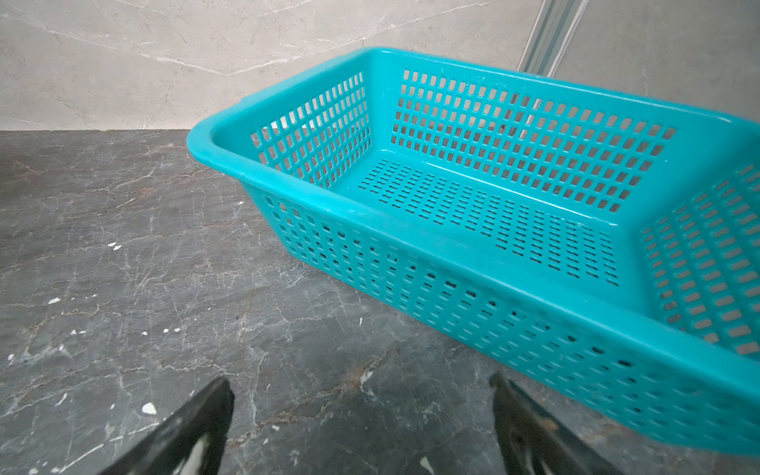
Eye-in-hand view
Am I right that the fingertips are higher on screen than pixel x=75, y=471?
yes
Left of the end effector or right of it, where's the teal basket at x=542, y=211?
right
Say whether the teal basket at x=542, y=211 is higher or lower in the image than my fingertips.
higher
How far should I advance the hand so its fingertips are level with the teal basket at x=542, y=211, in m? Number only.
0.206
